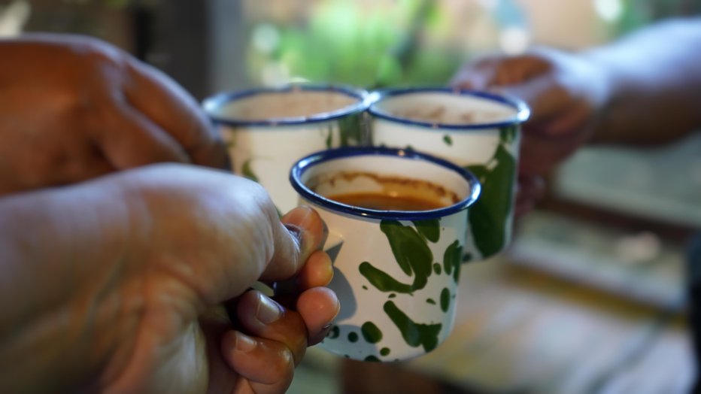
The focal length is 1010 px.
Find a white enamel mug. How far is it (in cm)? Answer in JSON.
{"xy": [389, 248], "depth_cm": 40.2}
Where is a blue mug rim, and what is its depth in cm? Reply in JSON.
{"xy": [377, 213], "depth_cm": 39.6}
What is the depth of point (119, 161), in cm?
47.3
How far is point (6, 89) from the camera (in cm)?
46.1
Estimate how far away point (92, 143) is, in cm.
47.6
